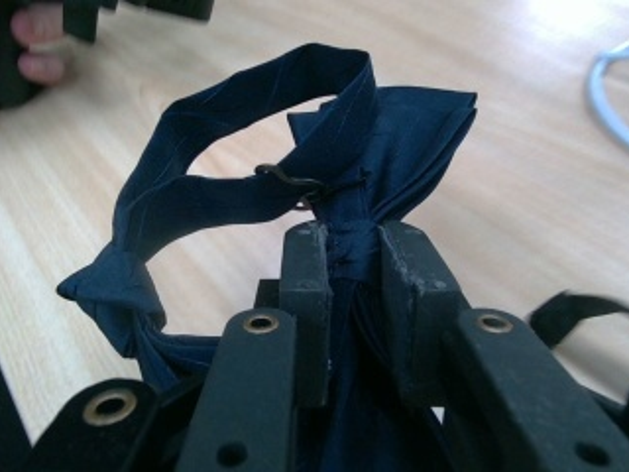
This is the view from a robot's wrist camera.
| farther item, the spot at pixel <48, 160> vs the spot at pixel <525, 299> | The spot at pixel <48, 160>. |
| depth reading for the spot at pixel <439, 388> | 7.8 cm. |
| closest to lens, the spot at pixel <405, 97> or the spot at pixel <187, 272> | The spot at pixel <405, 97>. |
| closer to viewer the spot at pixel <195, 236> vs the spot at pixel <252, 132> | The spot at pixel <195, 236>. |
